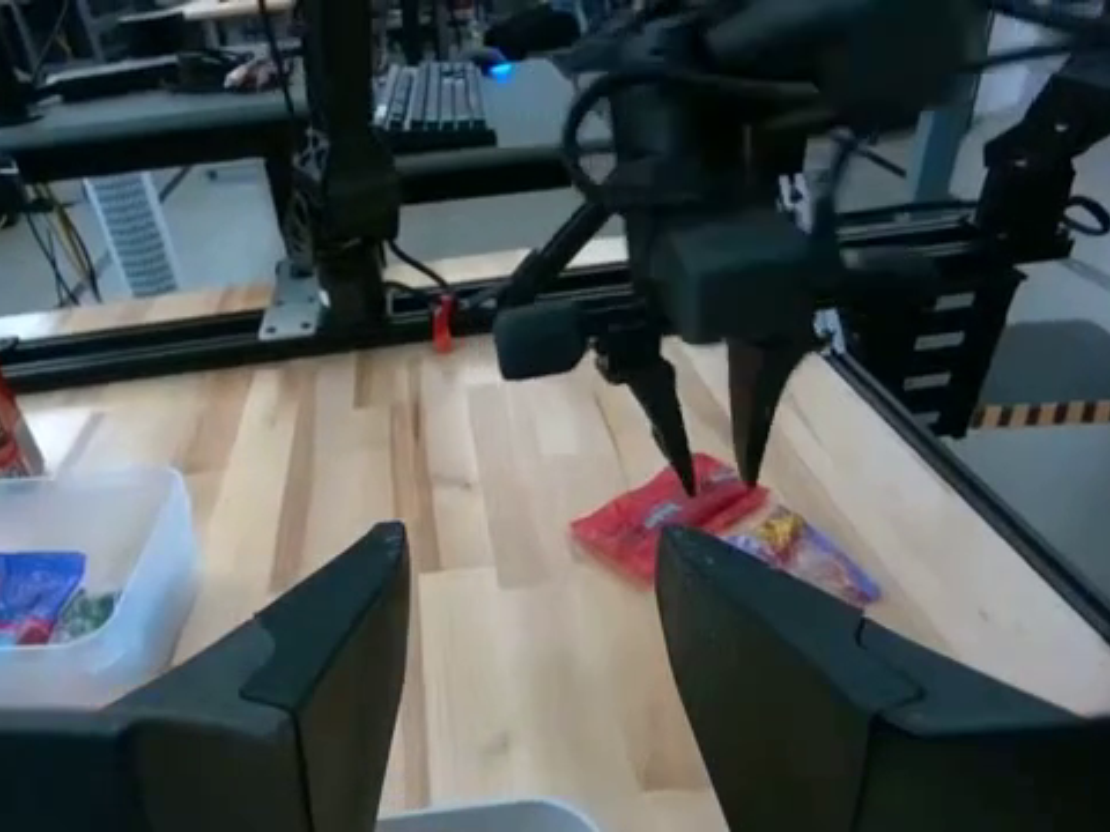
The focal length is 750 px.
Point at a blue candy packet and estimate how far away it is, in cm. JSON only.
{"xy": [10, 588], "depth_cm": 40.6}
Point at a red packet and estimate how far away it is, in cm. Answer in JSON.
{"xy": [616, 532], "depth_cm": 43.5}
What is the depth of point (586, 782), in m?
0.315
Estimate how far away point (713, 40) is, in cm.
26.9
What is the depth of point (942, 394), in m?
0.721
